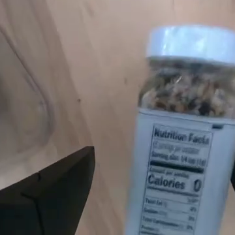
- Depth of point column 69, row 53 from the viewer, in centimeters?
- 12.9 cm
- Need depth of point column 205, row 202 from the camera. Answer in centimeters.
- 7.6 cm
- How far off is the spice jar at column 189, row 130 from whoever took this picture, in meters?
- 0.073 m
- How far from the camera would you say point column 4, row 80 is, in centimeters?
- 14.1 cm
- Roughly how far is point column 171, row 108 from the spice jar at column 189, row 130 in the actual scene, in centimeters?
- 1.0 cm
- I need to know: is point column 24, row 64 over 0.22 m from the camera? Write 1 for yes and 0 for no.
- 0
